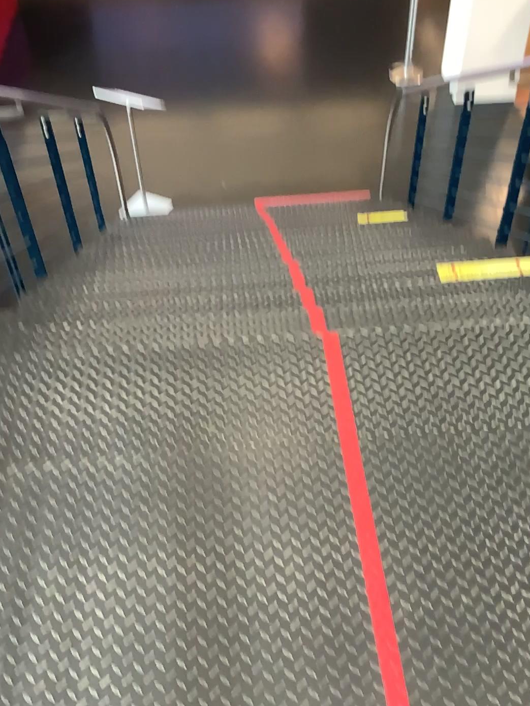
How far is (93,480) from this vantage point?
2034mm

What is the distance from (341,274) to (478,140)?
176cm

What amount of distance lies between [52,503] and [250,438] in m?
0.52

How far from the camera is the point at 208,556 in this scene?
1879 millimetres

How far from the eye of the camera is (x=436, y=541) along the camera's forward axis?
1889 mm

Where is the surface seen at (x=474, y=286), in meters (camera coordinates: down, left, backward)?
(-0.24, -0.74, -2.86)

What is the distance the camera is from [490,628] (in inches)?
68.5

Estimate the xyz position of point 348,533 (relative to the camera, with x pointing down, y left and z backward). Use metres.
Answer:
(0.42, -0.20, -1.90)

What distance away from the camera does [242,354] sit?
2.38 meters

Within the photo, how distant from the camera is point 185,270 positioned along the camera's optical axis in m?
3.62

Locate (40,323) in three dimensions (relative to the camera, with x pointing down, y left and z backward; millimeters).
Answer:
(-98, 760, -2749)

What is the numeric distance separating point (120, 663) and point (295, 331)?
114 centimetres

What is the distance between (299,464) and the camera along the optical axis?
2.04 m

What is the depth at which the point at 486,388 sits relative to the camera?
7.23ft

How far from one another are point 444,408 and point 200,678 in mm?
934

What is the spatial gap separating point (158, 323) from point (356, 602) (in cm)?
125

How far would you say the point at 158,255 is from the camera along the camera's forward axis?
159 inches
